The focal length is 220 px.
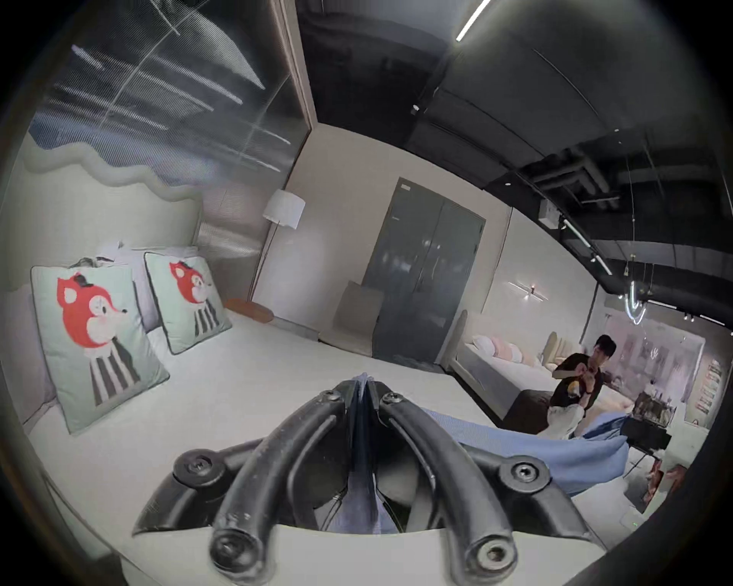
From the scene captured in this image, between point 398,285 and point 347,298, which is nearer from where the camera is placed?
point 347,298

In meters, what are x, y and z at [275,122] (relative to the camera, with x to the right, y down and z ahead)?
(-0.873, -1.629, 1.526)

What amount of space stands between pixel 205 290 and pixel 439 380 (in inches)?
55.48

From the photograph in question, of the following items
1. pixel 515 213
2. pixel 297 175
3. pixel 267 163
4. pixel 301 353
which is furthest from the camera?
pixel 515 213

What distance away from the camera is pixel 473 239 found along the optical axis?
2871 millimetres

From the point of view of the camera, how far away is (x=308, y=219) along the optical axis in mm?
2593

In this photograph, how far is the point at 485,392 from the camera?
1.982m

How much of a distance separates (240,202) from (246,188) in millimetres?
143

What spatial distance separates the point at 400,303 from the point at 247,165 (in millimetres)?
2403

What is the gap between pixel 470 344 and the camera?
108.45 inches

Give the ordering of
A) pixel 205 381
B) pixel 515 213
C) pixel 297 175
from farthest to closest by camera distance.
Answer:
pixel 515 213
pixel 297 175
pixel 205 381

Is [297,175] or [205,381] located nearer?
[205,381]

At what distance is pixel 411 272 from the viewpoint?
2856mm

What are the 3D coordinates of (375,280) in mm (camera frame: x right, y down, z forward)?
(113, -161, 2818)

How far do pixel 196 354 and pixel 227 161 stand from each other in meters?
1.357

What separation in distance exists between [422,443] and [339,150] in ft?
10.402

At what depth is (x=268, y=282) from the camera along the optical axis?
263.3cm

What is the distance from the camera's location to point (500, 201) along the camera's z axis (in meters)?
2.826

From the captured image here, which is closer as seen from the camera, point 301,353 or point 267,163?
point 301,353

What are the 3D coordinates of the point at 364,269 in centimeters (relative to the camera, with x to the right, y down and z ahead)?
(-3.0, -29.7, 277.7)

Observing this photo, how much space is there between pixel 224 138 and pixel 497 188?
3588mm

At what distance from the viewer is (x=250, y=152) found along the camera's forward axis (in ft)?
4.633

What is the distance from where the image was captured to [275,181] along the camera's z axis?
217.1 cm
